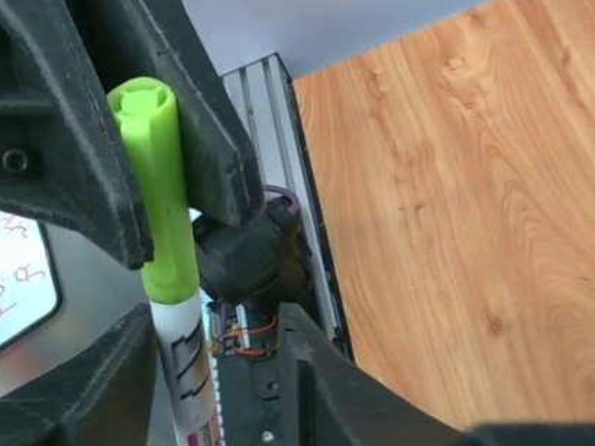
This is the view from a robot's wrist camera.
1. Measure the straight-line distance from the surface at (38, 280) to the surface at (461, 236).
Just about 46.7 centimeters.
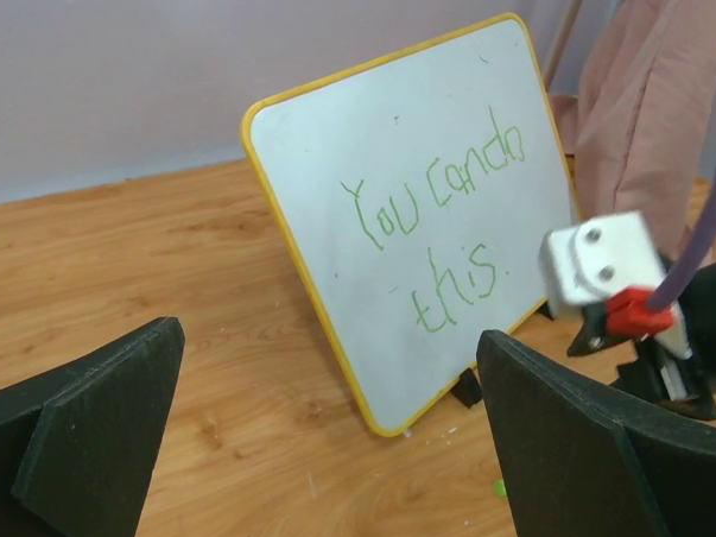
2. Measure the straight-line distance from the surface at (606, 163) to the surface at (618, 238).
Just about 34.1 centimeters.
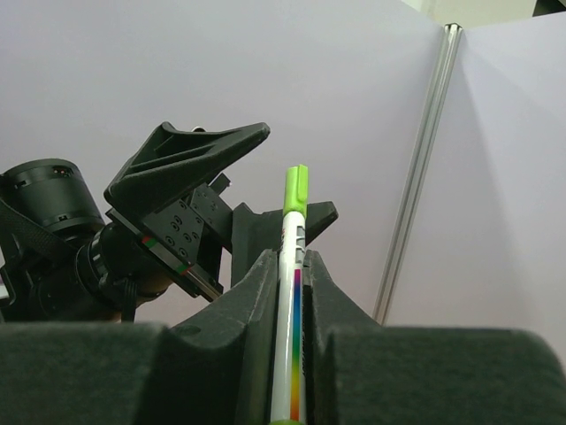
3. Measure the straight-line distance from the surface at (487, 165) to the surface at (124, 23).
Just about 70.6 centimeters.
